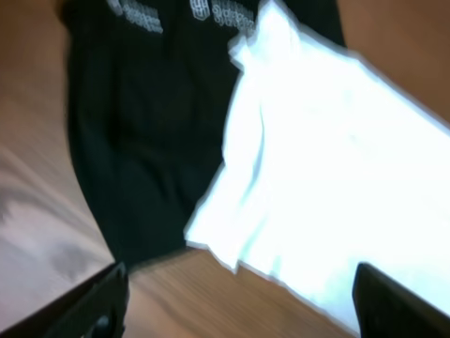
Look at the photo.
What's the hand-relative offset to the fabric at (152, 70)? In meters, please. Leave out the unit. Use signs: + is right and down and forward.
[-0.120, -0.013, +0.344]
What is the Euclidean distance from the gripper fingertips to the white cloth at (352, 184)? In meters, please. Leave out the unit.
0.340
